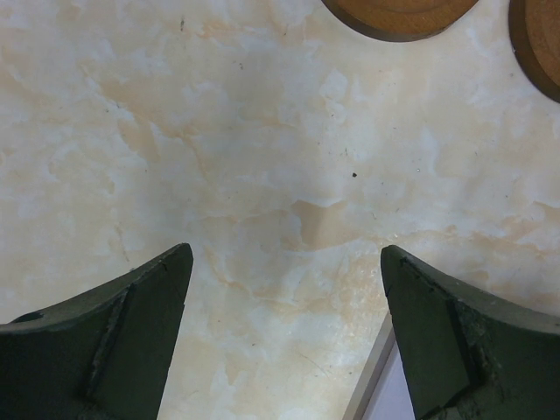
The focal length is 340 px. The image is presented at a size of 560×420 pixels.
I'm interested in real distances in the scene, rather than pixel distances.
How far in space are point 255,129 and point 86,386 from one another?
0.148 meters

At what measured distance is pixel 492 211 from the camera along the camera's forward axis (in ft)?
0.685

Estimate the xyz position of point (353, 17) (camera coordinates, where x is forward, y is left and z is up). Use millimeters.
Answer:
(182, -37, 104)

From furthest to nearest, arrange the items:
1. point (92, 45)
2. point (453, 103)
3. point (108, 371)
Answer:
1. point (453, 103)
2. point (92, 45)
3. point (108, 371)

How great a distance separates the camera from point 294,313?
0.666ft

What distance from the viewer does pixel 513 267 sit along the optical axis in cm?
21.3

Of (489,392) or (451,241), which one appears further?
(451,241)

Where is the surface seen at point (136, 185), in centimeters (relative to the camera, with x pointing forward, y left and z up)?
(18.9, 8.2, 1.4)

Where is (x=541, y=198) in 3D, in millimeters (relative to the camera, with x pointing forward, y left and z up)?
(211, -160, 8)

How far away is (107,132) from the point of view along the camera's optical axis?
0.606 feet

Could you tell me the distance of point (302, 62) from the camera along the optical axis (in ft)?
0.628

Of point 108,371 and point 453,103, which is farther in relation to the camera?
point 453,103

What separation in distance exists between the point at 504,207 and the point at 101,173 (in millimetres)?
238

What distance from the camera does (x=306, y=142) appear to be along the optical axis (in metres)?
0.195

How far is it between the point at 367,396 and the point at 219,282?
0.117 metres

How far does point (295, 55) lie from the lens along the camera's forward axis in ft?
0.625

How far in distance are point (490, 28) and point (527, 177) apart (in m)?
0.092

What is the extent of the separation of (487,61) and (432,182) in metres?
0.079

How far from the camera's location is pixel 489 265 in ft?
0.694

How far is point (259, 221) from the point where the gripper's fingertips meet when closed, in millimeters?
51

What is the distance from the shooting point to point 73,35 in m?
0.179

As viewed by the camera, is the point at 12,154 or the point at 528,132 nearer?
the point at 12,154

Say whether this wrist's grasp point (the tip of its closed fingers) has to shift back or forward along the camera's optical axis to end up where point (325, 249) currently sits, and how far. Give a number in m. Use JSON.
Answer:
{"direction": "forward", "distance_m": 0.052}

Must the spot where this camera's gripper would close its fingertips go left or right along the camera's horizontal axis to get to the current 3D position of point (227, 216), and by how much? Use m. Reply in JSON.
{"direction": "left", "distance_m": 0.034}

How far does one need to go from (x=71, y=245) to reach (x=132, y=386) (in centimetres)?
12.4

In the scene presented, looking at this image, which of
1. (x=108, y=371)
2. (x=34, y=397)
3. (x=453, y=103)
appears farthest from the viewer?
(x=453, y=103)

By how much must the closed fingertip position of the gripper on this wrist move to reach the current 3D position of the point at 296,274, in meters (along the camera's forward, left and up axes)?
(0.052, -0.006, -0.018)
